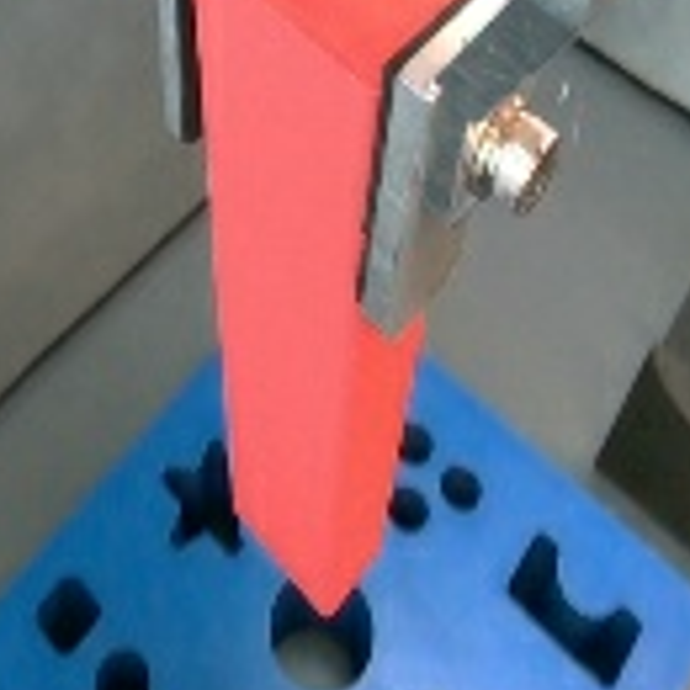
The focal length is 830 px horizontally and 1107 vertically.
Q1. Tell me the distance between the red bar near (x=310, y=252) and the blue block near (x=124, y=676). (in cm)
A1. ~24.4 cm

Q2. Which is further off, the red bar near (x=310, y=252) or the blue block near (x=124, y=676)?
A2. the blue block

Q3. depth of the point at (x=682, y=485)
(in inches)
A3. ~16.7 in

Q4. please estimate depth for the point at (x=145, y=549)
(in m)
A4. ~0.351 m

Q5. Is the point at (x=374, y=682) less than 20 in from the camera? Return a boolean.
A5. true

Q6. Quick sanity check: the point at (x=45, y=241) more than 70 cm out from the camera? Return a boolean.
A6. false

